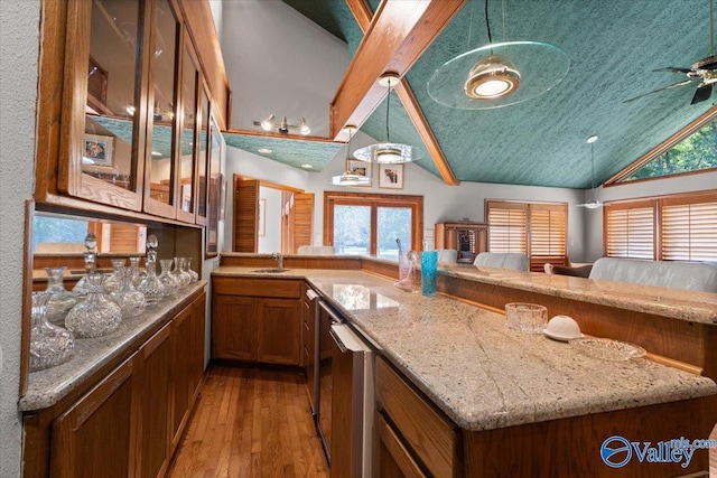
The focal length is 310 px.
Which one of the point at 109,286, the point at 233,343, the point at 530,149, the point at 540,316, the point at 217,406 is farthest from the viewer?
the point at 530,149

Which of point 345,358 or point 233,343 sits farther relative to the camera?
point 233,343

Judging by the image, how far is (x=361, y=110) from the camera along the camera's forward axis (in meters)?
2.92

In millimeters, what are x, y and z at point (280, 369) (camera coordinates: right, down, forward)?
(-723, 1216, 2920)

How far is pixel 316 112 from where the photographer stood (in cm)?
387

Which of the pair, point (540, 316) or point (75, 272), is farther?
point (75, 272)

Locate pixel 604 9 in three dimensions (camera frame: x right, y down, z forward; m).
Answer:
(2.55, -2.38, 3.27)

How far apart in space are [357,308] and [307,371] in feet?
3.86

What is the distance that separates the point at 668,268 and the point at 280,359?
2704 mm

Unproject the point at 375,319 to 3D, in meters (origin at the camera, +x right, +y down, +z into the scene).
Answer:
(0.07, 0.31, 1.21)

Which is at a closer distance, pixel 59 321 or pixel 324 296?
pixel 59 321

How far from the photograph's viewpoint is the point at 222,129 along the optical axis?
3.30 m

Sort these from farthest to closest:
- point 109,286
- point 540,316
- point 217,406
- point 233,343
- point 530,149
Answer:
1. point 530,149
2. point 233,343
3. point 217,406
4. point 109,286
5. point 540,316

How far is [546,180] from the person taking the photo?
7004 millimetres

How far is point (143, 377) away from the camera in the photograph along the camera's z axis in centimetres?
116

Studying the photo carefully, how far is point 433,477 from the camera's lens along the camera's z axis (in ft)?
2.16

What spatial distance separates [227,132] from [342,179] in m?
1.31

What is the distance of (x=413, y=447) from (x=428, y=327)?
44 centimetres

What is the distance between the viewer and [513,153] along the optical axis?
19.1 feet

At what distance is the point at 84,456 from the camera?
2.58 feet

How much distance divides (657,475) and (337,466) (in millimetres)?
1028

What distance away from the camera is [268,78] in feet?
12.7

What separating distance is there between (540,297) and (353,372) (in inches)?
30.3
